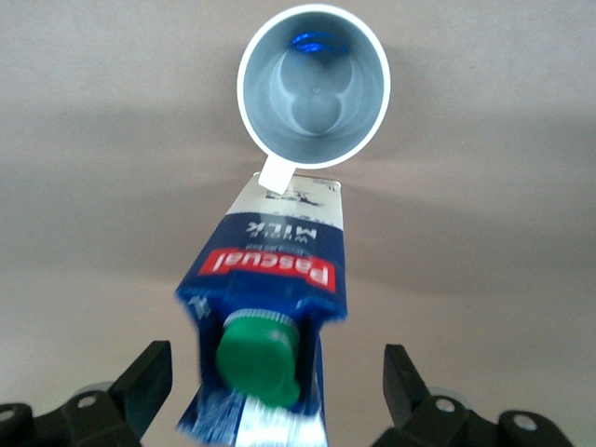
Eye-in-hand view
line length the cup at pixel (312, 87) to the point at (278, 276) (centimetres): 18
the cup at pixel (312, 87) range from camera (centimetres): 28
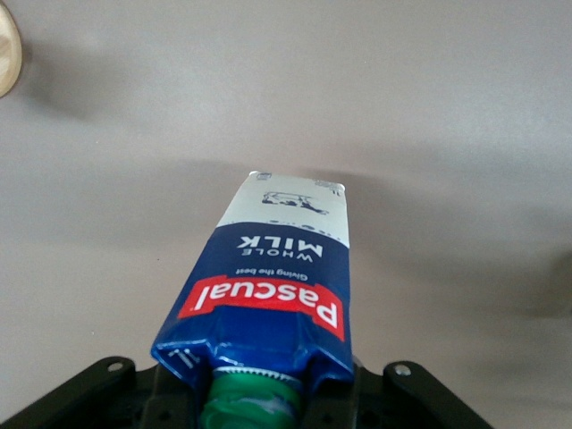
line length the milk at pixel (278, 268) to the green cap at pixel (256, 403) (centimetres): 4
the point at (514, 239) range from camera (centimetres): 42
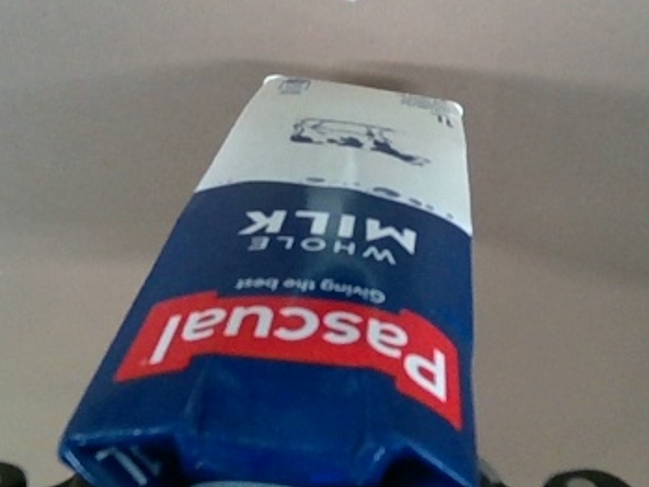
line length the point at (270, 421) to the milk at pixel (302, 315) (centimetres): 2
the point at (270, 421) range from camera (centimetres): 10
